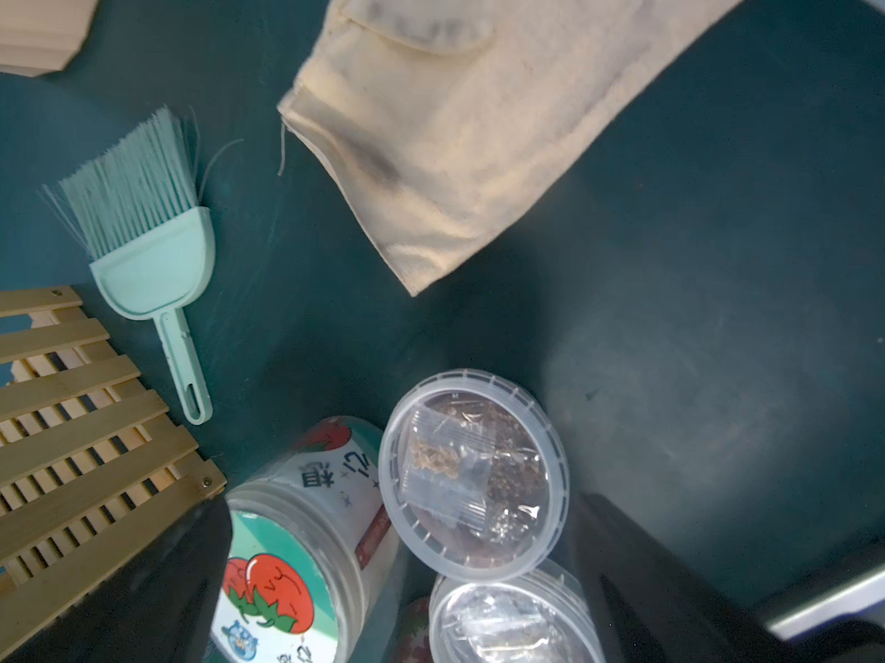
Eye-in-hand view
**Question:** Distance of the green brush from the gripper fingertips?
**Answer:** I'd put it at 12 inches.

